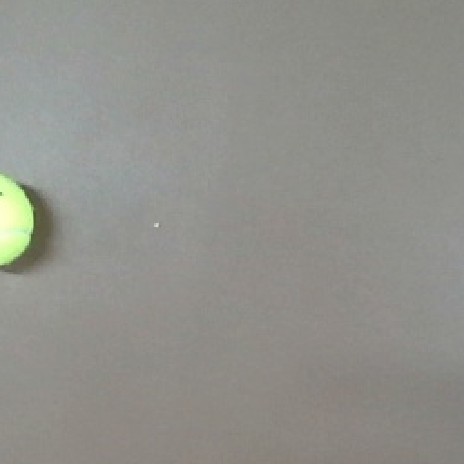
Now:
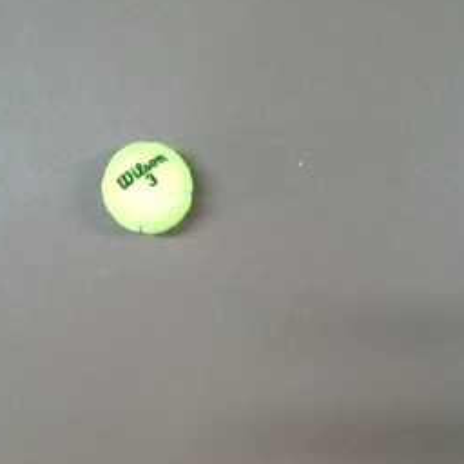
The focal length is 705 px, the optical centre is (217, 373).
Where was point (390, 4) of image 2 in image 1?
[277, 79]
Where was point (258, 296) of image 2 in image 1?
[91, 352]
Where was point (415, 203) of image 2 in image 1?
[271, 289]
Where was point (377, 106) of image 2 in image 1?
[247, 180]
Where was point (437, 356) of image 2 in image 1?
[269, 452]
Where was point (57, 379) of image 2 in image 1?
out of view
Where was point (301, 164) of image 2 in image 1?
[158, 224]
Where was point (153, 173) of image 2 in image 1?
out of view
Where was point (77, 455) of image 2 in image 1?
out of view
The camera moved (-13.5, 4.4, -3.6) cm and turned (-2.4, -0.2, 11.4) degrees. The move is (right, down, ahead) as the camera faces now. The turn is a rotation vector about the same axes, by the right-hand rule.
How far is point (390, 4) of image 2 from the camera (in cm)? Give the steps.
Same point in image 1: (277, 79)
Lens distortion: small
Without the rotation = (277, 79) rotated by (2.4, 0.2, -11.4) degrees = (217, 37)
Parallax in x = 217 − 390 = -173 px
Pixels from centre = 217 − 217 = 0 px
Depth = (focal length × move right − pixels from centre × move ahead) ÷ parallax = (705 × (-13.5) − 0 × (-3.6)) ÷ (-173) = (-9517.5 − 0) ÷ (-173) = -9517.5 ÷ (-173) = 55.0 cm
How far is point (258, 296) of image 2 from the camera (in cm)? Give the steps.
Same point in image 1: (91, 352)
Lens distortion: small
Without the rotation = (91, 352) rotated by (2.4, 0.2, -11.4) degrees = (89, 348)
Parallax in x = 89 − 258 = -169 px
Pixels from centre = 89 − 217 = -128 px
Depth = (focal length × move right − pixels from centre × move ahead) ÷ parallax = (705 × (-13.5) − (-128) × (-3.6)) ÷ (-169) = (-9517.5 − 460.8) ÷ (-169) = -9978.3 ÷ (-169) = 59.0 cm
